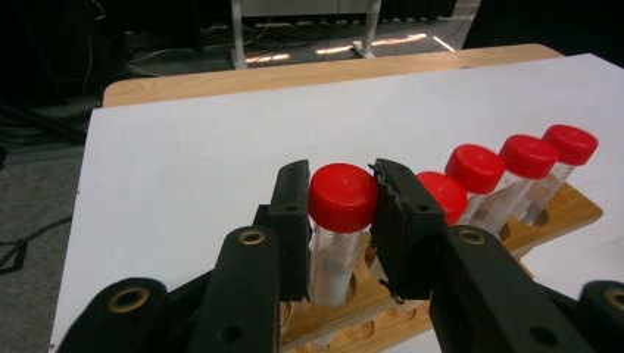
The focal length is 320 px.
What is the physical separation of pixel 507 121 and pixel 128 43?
201.3 centimetres

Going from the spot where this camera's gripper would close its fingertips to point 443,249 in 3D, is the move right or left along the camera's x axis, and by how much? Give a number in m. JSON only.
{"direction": "right", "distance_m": 0.020}

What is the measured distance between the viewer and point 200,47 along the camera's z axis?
1529 millimetres

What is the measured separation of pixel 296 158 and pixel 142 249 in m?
0.155

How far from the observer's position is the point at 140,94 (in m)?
0.407

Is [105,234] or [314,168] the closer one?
[105,234]

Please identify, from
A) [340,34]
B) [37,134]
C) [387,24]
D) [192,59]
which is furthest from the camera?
[387,24]

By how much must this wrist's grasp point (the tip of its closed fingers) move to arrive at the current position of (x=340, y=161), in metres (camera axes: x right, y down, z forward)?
(0.019, -0.024, 0.205)

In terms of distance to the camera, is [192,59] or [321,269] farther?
[192,59]

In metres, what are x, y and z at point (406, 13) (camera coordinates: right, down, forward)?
(0.688, -1.189, 2.313)

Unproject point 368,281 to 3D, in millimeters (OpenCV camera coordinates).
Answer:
(24, 45, 137)

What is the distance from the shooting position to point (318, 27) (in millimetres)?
2154

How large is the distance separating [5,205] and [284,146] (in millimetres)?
1162

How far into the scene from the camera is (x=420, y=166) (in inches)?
12.71

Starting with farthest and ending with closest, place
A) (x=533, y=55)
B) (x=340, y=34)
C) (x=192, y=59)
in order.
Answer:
(x=340, y=34) > (x=192, y=59) > (x=533, y=55)

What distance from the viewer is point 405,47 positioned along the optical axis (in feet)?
6.721

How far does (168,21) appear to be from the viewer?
1.540 metres

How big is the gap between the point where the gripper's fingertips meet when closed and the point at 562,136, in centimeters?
11.5

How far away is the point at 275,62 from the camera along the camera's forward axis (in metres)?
1.759

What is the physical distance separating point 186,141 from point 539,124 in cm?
42.0

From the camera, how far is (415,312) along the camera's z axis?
0.201 metres

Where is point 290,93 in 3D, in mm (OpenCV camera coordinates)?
(-27, -105, 400)

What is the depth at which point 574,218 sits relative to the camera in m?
0.174

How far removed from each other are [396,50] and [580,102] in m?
1.706

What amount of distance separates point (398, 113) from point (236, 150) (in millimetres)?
199

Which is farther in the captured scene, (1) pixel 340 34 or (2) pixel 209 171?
(1) pixel 340 34

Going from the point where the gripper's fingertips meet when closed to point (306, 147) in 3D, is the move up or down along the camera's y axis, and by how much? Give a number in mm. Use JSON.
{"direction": "up", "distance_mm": 38}
